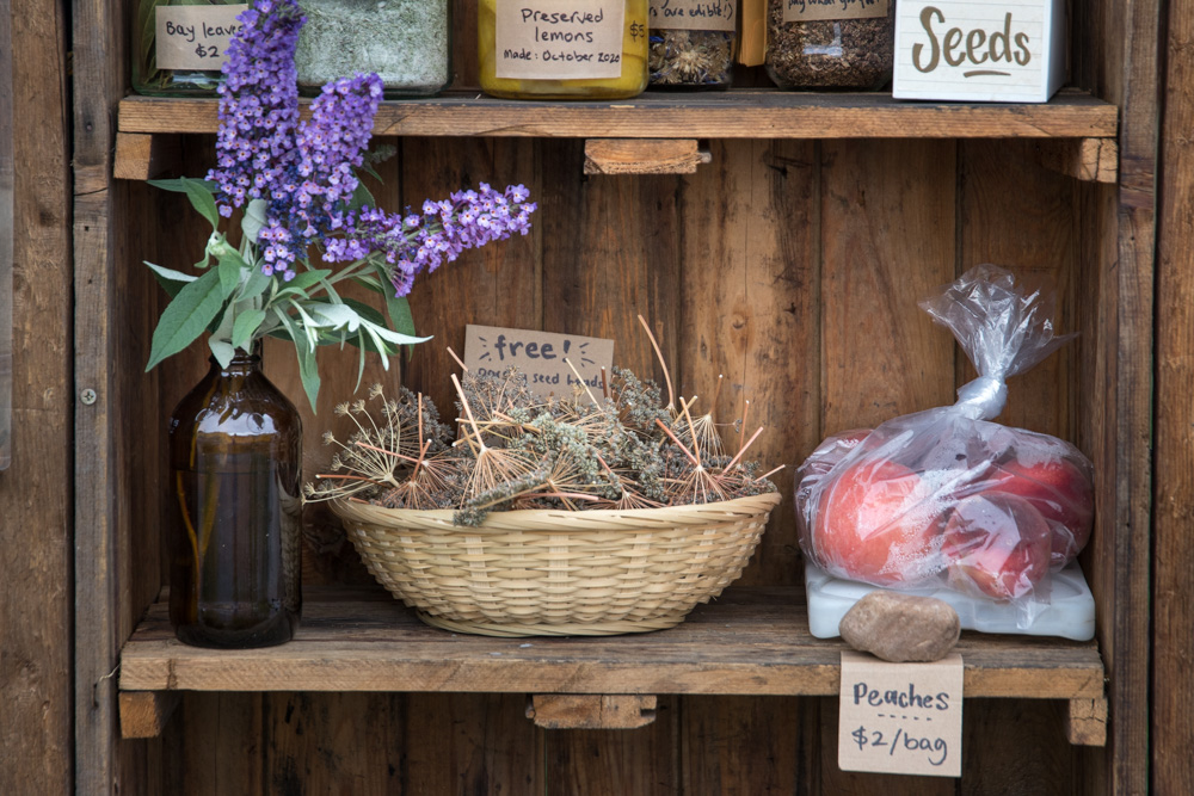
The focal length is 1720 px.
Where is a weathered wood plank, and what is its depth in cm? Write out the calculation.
Position in the image: (687, 118)
Opposite edges: (121, 118), (1116, 118)
Apparent span = 1116 - 121 = 995 px
Actual span ≈ 70.8 cm
Depth = focal length × actual span / apparent span = 1720 × 70.8 / 995 = 122.4 cm
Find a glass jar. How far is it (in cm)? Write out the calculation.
Position in the image: (234, 511)
Opposite edges: (234, 647), (239, 351)
Apparent span = √((239 - 234)² + (647 - 351)²) = 296 px
Actual span ≈ 21.6 cm
Depth = focal length × actual span / apparent span = 1720 × 21.6 / 296 = 125.5 cm
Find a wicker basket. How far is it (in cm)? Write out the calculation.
Position in the image: (558, 563)
Opposite edges: (371, 567), (748, 560)
Apparent span = √((748 - 371)² + (567 - 560)²) = 377 px
Actual span ≈ 27.5 cm
Depth = focal length × actual span / apparent span = 1720 × 27.5 / 377 = 125.5 cm
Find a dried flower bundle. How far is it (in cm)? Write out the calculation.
Position in the image: (537, 450)
Opposite edges: (330, 443), (774, 471)
Apparent span = √((774 - 330)² + (471 - 443)²) = 445 px
Actual span ≈ 33.5 cm
Depth = focal length × actual span / apparent span = 1720 × 33.5 / 445 = 129.5 cm
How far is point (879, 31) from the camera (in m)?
1.284
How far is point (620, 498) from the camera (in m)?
1.273
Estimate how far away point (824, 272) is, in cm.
141.8
